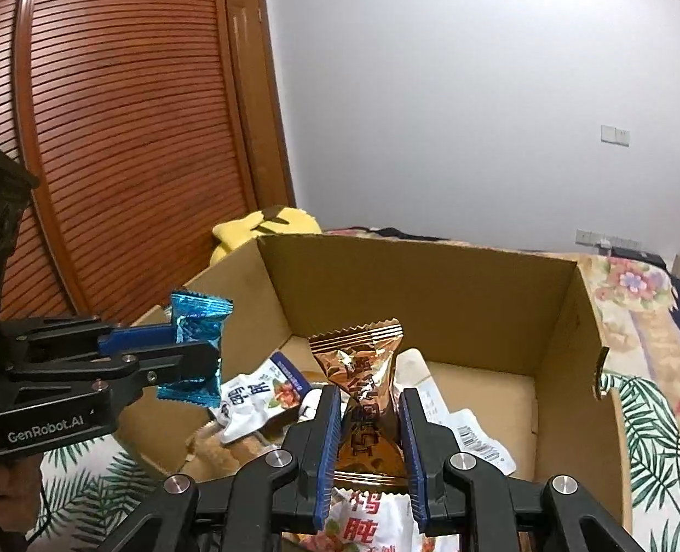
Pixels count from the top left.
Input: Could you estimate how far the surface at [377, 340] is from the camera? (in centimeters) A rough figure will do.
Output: 14 cm
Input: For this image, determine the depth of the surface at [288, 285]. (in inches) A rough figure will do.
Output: 14 in
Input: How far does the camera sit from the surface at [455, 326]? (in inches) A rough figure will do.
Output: 11 in
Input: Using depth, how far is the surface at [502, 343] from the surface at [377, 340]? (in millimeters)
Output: 192 mm
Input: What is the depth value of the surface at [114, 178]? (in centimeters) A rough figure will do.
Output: 69 cm
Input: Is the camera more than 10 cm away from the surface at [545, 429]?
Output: yes
